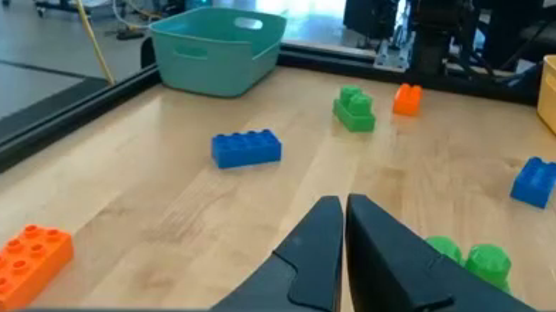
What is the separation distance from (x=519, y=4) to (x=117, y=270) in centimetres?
86.0

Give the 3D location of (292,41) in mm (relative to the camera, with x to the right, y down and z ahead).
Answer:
(27, -202, 809)

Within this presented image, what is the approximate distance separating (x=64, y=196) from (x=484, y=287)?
384 millimetres

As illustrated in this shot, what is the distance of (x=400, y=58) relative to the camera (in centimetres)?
75.5

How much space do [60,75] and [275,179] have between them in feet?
9.992

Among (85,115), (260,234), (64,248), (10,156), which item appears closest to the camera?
(64,248)

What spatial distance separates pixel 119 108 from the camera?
55.5 cm

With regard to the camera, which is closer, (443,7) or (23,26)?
(443,7)

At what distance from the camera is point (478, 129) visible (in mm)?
567

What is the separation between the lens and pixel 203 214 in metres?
0.379

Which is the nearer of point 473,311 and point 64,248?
point 473,311

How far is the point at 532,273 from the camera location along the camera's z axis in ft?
1.096

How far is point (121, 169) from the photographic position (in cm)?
43.3

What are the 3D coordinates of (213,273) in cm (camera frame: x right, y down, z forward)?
(-4.4, 8.0, 31.8)

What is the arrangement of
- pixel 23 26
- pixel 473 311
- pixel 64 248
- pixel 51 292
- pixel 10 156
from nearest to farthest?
pixel 473 311 < pixel 51 292 < pixel 64 248 < pixel 10 156 < pixel 23 26

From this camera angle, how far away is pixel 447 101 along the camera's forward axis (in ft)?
2.133

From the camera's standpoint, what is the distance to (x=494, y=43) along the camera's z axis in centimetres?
89.2

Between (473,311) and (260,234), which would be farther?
(260,234)

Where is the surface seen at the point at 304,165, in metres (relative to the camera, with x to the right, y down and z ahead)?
(0.027, 0.009, 0.463)

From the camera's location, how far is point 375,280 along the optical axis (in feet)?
0.263

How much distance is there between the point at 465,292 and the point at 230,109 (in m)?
0.525

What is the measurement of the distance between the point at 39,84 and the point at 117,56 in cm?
69.0

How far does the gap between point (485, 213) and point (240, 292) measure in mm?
389
